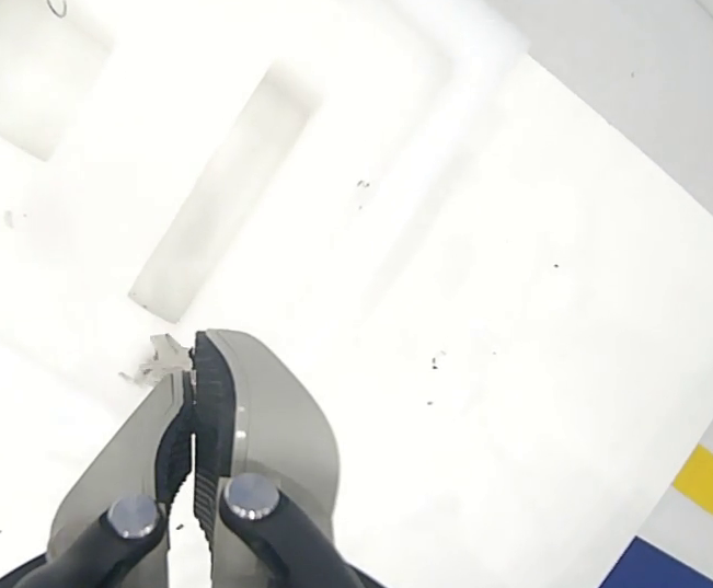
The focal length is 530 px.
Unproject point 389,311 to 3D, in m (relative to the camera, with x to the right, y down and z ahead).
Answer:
(0.013, 0.008, 0.256)

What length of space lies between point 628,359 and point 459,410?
3.91 inches

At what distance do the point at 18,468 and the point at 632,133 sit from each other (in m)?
1.096

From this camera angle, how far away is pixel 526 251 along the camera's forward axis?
0.281 m

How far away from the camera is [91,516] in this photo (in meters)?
0.074

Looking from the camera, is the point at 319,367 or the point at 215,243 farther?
the point at 319,367

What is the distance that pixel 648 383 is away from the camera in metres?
0.319

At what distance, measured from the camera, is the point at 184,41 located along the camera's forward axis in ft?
0.594

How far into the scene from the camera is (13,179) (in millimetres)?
162

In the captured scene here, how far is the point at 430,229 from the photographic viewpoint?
262mm

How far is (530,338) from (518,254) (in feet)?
0.140

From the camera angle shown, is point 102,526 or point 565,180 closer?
point 102,526

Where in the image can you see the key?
(158, 360)

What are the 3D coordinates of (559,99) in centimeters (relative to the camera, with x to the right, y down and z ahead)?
(9.1, -8.9, 28.3)

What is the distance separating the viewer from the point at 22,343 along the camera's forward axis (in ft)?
0.537

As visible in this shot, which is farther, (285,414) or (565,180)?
(565,180)

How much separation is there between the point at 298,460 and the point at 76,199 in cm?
13.5

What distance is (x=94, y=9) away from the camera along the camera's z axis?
169 millimetres
